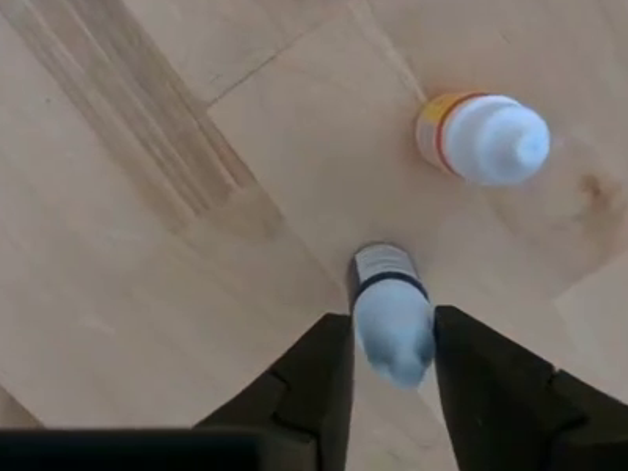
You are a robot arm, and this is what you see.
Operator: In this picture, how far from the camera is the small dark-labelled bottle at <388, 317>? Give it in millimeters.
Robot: Looks like 102mm.
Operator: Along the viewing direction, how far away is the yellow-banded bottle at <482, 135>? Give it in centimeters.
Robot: That's 8.9cm.
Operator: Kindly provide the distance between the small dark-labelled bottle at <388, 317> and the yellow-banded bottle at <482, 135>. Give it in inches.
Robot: Somewhere around 1.6in.
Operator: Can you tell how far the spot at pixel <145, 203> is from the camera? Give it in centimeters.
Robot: Its depth is about 12.9cm.
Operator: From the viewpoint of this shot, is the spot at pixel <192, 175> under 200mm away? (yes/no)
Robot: yes
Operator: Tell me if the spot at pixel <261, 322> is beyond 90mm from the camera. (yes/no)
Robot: yes
